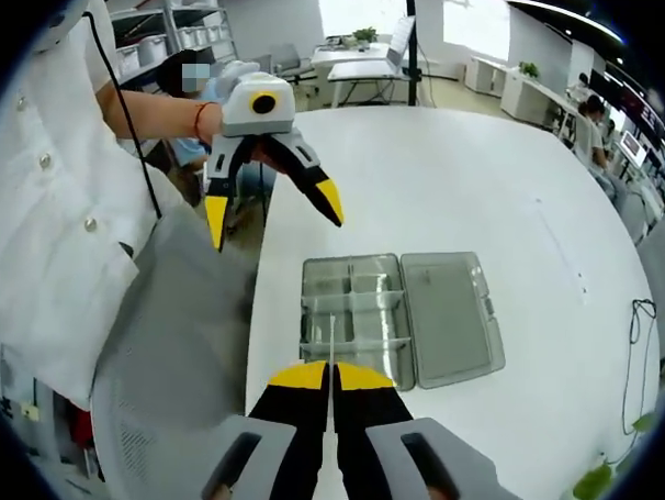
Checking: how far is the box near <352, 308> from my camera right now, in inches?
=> 11.2 in.
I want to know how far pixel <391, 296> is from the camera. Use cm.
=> Maybe 25.0 cm.
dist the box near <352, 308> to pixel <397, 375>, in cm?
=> About 10.1 cm apart.
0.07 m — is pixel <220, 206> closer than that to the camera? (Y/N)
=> N
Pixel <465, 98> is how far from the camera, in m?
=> Somewhere near 2.739 m.
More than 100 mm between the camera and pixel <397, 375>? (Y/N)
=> Y
